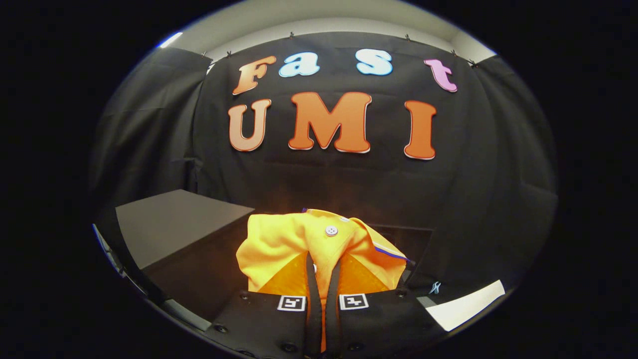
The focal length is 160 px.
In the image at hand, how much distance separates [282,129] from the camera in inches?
29.51

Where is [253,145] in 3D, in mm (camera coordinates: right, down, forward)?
(-366, -251, 796)

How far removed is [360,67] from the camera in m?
0.626

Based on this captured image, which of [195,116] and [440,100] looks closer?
[440,100]

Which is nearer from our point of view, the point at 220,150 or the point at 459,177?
the point at 459,177

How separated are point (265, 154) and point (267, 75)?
0.591 meters

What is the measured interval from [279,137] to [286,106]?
0.636 ft

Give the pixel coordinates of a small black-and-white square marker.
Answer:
(291, 302)

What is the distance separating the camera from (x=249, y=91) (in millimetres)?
756

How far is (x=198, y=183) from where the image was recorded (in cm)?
91.0

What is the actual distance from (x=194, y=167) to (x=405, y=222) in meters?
1.388

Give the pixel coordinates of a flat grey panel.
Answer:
(175, 224)

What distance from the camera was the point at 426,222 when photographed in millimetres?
695

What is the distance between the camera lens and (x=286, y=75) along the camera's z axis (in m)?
0.704

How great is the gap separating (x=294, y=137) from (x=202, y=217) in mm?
573

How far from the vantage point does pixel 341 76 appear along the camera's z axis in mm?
655

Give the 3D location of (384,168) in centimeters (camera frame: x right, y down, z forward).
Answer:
(27.5, -9.2, 69.0)

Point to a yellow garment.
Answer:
(309, 244)

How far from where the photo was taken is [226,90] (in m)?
0.788

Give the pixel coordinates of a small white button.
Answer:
(331, 230)
